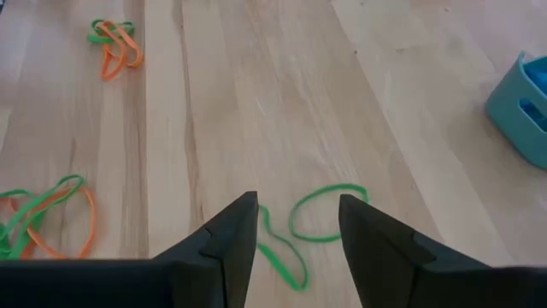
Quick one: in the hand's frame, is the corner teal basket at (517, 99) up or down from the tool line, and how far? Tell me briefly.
Looks like 18 mm up.
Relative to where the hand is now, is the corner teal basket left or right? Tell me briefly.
From what I can see, right.
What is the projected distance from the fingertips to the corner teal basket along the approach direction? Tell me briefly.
About 136 mm, forward only.
